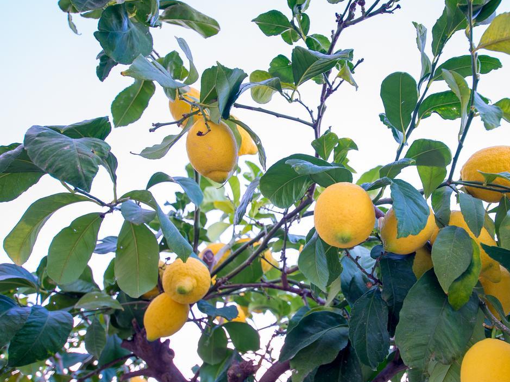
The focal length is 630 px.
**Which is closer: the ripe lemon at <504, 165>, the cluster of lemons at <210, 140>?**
the ripe lemon

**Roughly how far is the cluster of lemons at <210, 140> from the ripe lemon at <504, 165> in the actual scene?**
0.361 m

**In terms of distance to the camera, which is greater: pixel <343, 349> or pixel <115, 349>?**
pixel <115, 349>

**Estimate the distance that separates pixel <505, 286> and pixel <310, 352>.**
0.231 m

